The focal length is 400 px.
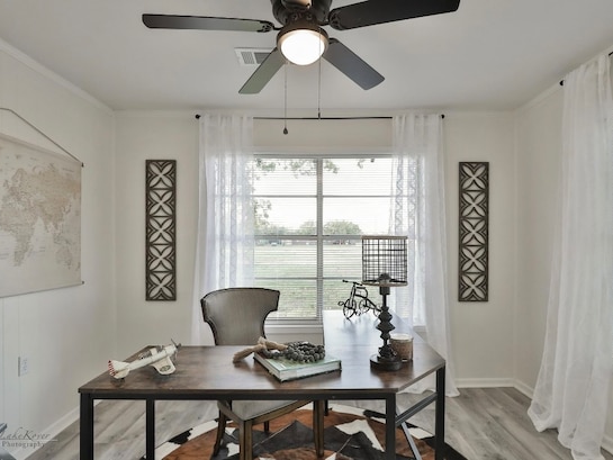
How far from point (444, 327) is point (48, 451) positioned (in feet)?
10.1

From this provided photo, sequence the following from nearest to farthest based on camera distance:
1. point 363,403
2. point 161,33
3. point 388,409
point 388,409
point 161,33
point 363,403

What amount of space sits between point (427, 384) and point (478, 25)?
285 cm

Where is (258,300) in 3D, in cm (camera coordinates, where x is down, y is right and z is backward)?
(53, -36, -299)

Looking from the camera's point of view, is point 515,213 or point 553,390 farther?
point 515,213

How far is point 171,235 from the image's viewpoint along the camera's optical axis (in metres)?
3.78

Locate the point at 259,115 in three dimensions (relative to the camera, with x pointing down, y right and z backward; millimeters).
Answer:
(-1063, -433, -3734)

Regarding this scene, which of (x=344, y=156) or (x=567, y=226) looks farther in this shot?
(x=344, y=156)

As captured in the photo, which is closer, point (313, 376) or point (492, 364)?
point (313, 376)

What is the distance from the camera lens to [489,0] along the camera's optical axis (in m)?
1.95

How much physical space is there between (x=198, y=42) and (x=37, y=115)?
4.18 ft

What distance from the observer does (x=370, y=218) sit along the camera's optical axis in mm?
3793

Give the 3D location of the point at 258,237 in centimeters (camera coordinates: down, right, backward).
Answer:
(8, -46, -383)

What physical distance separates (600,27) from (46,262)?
3771 mm

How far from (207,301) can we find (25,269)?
1.16 m

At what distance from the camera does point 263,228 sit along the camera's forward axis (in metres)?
3.83

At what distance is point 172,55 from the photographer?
264 centimetres

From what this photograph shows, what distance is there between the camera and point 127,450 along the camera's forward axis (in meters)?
2.63

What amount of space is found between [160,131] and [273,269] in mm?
1668

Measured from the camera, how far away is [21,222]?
2.62m

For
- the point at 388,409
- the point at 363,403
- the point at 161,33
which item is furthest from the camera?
the point at 363,403

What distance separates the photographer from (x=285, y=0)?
169cm

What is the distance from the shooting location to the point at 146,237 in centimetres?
378
